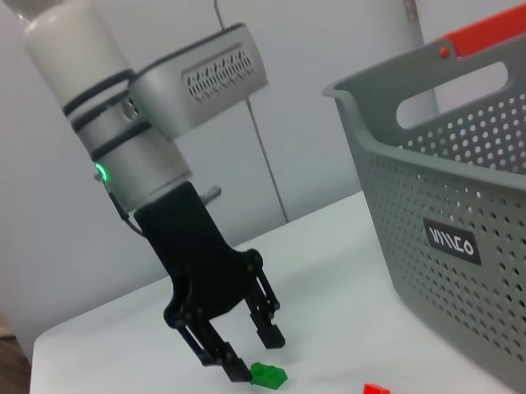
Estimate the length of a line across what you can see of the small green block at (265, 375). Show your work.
True span ≈ 3.0 cm
Endpoints: (250, 372), (286, 380)
Span in the image = √((286 - 250)² + (380 - 372)²) = 37 px
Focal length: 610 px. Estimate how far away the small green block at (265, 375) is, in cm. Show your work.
Distance = focal length · true span / span in the image = 610 · 3.0 / 37 = 49.5 cm
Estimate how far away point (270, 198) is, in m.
0.854
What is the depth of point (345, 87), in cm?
51.2
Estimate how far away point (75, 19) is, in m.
0.408
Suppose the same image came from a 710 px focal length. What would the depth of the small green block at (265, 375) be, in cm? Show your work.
Distance = focal length · true span / span in the image = 710 · 3.0 / 37 = 57.6 cm
